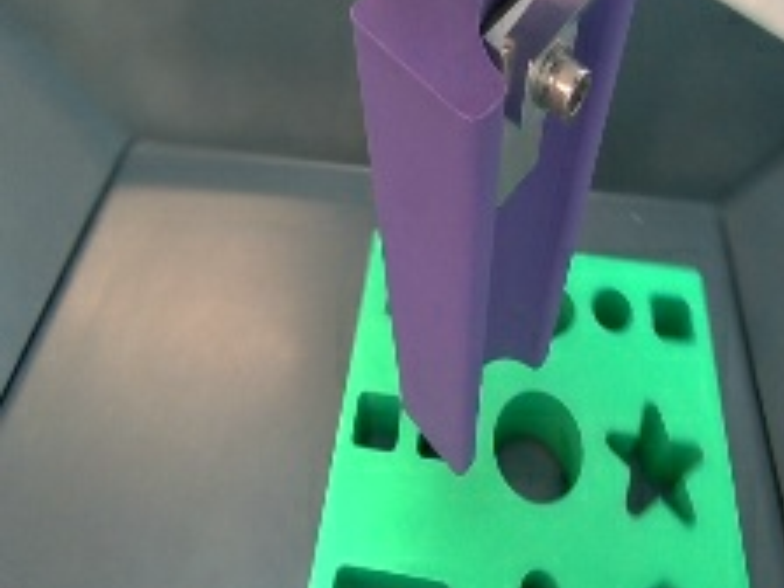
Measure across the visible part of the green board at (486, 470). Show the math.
Physical span ≈ 22.9 cm
Edges: (330, 470), (729, 470)
Span in the image = 729 - 330 = 399 px
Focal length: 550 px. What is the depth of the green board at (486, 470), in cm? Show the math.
Depth = focal length × physical span / span in the image = 550 × 22.9 / 399 = 31.6 cm
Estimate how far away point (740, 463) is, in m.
0.36
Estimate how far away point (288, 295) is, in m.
0.43
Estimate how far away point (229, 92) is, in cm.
46.4
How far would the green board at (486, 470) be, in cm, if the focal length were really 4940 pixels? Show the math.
Depth = focal length × physical span / span in the image = 4940 × 22.9 / 399 = 283.5 cm
